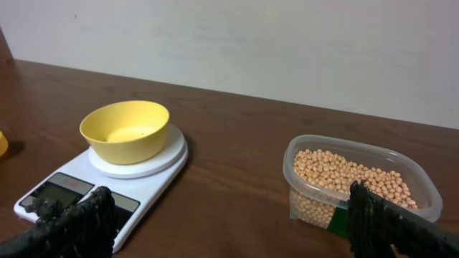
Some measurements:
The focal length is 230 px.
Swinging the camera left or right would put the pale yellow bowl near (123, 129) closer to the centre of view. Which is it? left
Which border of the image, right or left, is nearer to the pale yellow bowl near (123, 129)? left
